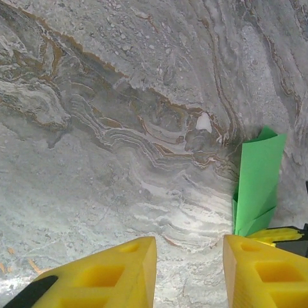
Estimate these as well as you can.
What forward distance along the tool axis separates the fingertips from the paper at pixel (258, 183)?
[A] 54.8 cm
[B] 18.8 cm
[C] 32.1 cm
[B]
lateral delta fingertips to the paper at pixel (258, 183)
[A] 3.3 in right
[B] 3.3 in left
[A]
